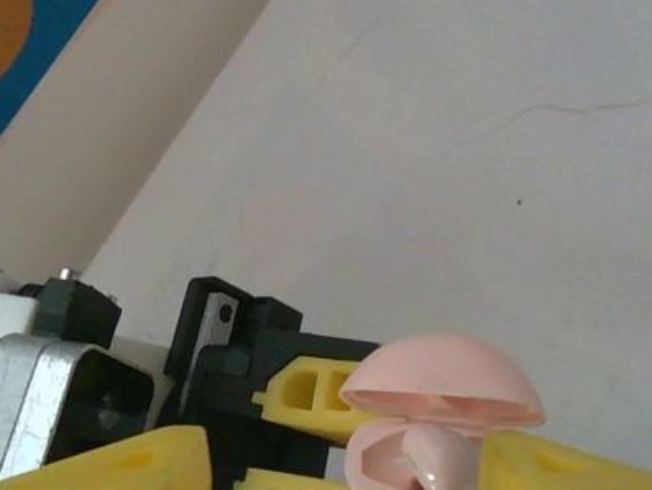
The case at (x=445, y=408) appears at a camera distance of 15.1 centimetres.
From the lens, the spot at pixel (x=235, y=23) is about 78.4 centimetres away.
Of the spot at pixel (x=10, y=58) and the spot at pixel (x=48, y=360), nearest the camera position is the spot at pixel (x=48, y=360).
